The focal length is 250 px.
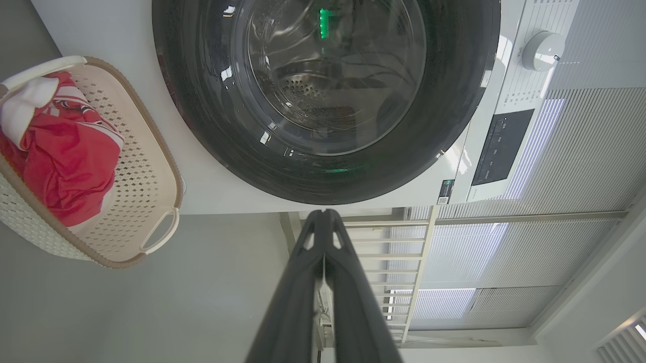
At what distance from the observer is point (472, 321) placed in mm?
2980

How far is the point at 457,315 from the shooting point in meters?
2.920

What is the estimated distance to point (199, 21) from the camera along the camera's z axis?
0.339 meters

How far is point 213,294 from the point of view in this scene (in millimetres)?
895

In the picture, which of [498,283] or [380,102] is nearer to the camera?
[380,102]

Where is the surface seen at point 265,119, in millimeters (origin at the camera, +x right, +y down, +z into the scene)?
(-113, -147, 471)

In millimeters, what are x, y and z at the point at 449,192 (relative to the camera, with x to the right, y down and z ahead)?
(277, -7, 540)

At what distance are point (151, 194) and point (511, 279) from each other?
9.942 feet

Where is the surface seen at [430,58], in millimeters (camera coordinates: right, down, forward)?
(162, -210, 371)

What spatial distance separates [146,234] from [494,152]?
0.691 m

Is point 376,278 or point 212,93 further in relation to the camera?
point 376,278

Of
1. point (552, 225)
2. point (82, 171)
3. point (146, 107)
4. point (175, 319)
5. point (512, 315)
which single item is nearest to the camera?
point (82, 171)

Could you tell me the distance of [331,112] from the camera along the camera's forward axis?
0.481 meters

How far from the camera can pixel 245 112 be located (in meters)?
0.444

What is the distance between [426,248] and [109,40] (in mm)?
2113

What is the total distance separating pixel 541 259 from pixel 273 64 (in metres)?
2.816

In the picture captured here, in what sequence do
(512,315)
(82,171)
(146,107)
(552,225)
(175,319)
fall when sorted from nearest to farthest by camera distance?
(82,171)
(146,107)
(175,319)
(552,225)
(512,315)

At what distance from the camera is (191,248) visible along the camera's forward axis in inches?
30.71

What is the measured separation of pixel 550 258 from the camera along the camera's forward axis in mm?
2157

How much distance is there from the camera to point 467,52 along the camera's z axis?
33.9 centimetres

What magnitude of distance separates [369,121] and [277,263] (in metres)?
1.408

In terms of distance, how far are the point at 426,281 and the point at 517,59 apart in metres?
2.520

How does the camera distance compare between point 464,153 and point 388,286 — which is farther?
point 388,286
